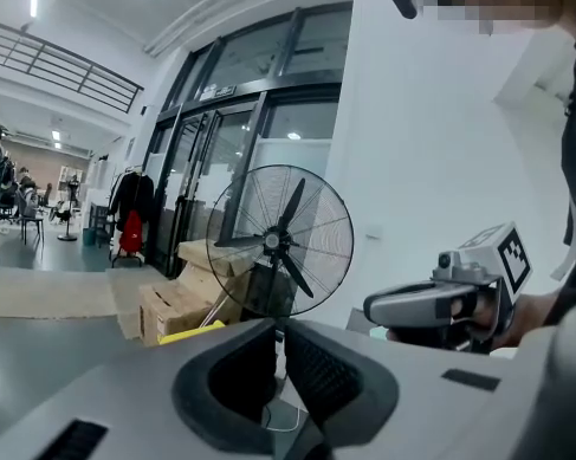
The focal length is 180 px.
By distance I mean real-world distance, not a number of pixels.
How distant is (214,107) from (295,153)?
1.64m

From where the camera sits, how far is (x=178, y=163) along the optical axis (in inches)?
97.64

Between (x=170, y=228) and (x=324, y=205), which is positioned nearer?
(x=324, y=205)

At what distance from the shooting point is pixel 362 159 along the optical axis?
108.5 cm

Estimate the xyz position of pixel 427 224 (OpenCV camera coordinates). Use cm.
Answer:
(82.1, -3.7, 90.9)

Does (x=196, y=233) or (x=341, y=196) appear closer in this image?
(x=341, y=196)

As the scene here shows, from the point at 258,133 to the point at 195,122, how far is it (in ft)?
4.62

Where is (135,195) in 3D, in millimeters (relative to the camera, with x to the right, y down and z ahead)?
(-2326, -540, 2195)

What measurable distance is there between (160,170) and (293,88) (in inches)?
98.00

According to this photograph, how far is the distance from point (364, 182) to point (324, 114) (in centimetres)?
105.2

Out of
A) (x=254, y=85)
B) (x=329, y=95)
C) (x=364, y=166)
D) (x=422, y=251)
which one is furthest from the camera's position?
(x=254, y=85)

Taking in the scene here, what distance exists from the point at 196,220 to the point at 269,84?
6.254 ft

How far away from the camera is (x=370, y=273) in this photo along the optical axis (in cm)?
101.7

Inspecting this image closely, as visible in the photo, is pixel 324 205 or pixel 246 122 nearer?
pixel 324 205

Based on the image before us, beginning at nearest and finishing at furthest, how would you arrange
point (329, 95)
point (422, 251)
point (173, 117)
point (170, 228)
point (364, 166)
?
point (422, 251) < point (364, 166) < point (329, 95) < point (170, 228) < point (173, 117)

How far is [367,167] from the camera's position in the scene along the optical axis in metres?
1.07

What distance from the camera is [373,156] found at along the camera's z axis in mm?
1060

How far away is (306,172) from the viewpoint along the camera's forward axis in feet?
2.97

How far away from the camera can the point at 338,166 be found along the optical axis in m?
1.14

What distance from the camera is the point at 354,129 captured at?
1.11 metres

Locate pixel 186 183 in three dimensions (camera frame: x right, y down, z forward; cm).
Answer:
(-140.1, -64.7, 222.3)

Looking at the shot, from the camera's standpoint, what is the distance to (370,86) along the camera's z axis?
107.6cm

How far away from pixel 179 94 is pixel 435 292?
473.1 cm
